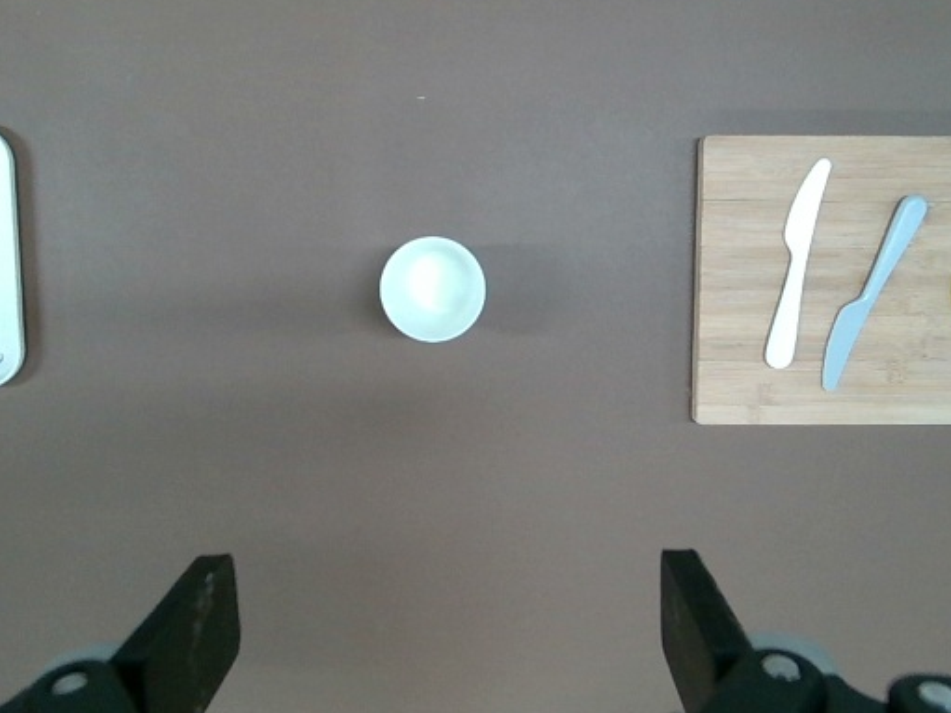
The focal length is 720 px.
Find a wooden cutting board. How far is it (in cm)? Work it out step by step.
Position in the image: (892, 282)
Opposite edges: (886, 136), (886, 425)
Apparent size = 425 - 136 = 289 px
Physical size ≈ 23.9 cm
Depth = focal length * physical size / apparent size = 720 * 23.9 / 289 = 59.5 cm
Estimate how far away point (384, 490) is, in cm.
61.8
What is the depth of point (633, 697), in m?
0.633
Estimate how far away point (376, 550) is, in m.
0.622
